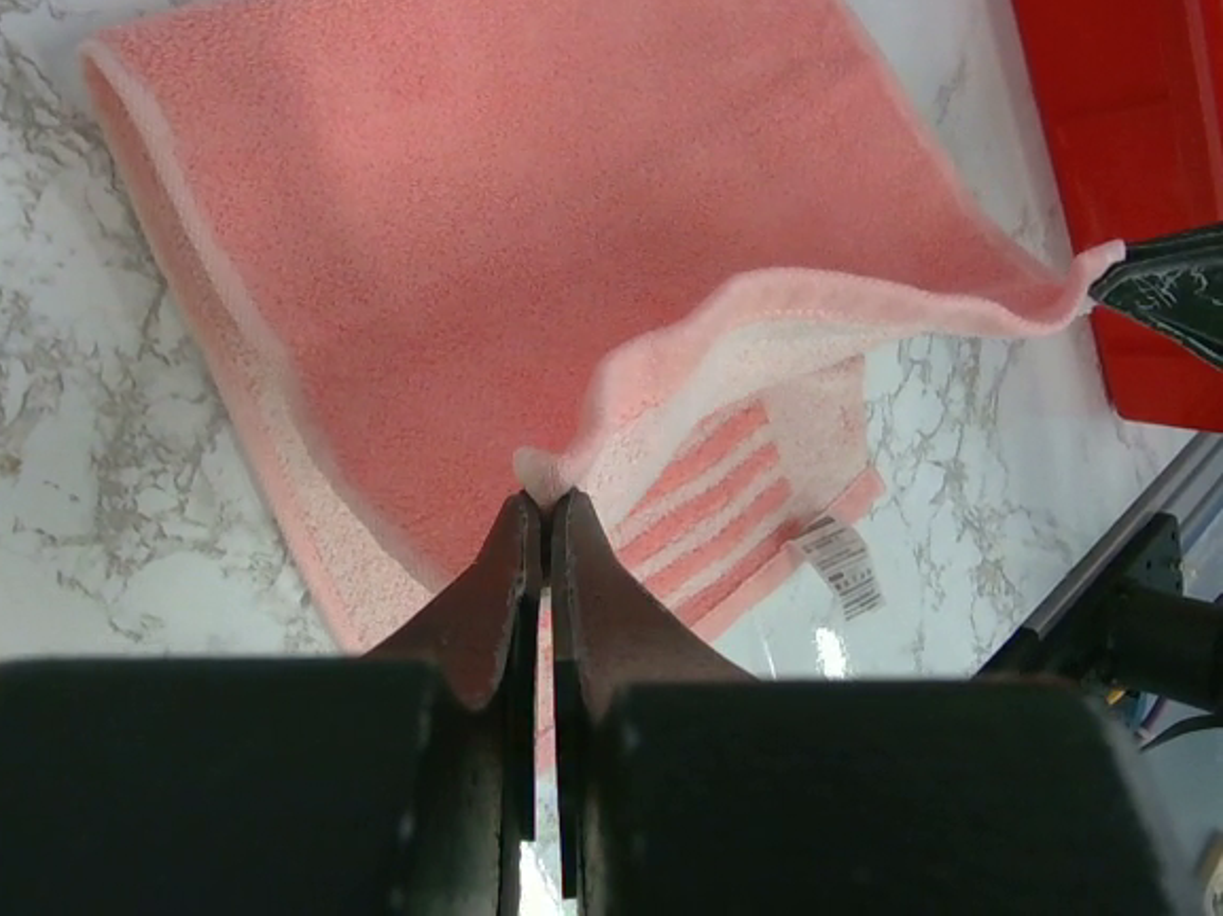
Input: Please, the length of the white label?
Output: Roughly 41 millimeters at its longest.
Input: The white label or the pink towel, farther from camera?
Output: That would be the white label.
